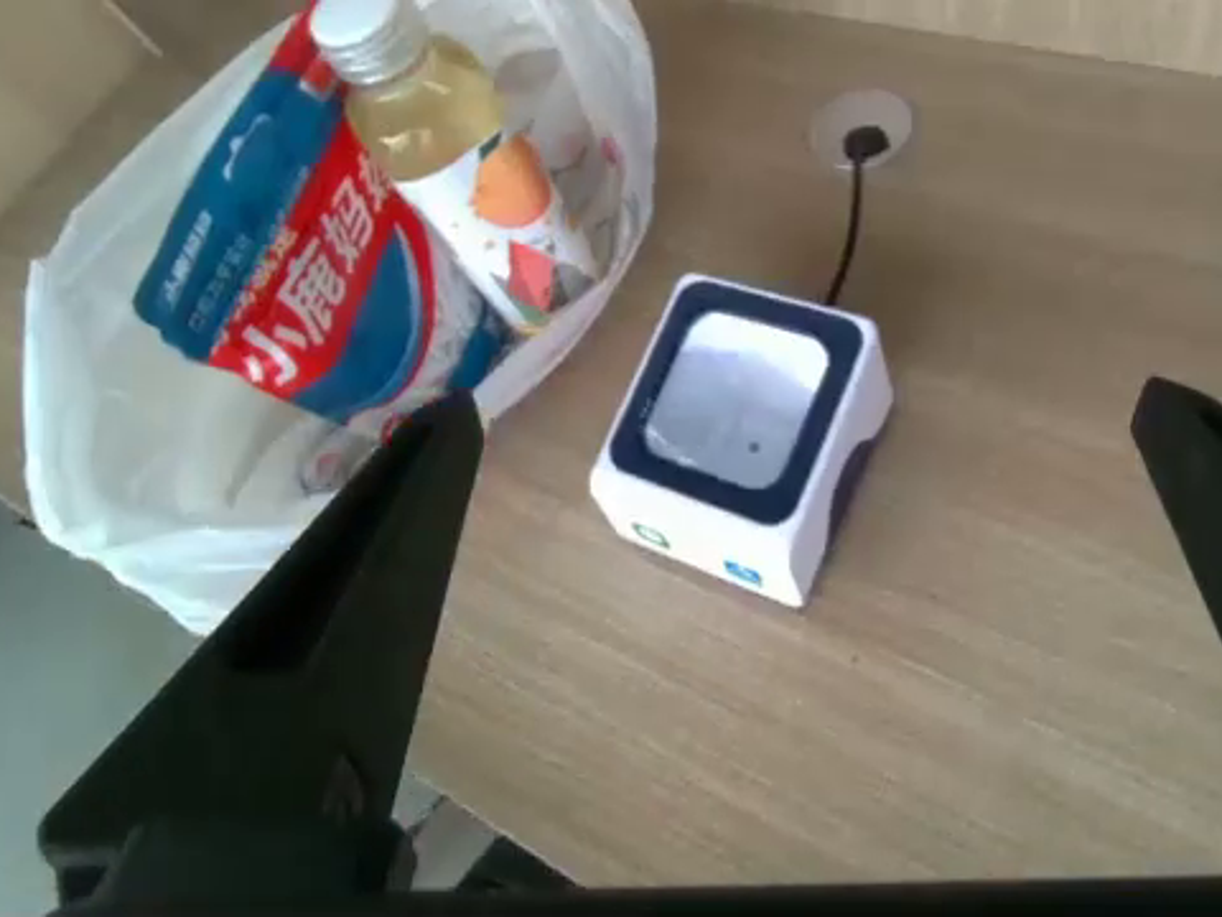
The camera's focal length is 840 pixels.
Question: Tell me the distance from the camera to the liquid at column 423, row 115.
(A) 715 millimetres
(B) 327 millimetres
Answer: (B)

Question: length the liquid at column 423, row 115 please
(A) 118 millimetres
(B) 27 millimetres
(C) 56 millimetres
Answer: (C)

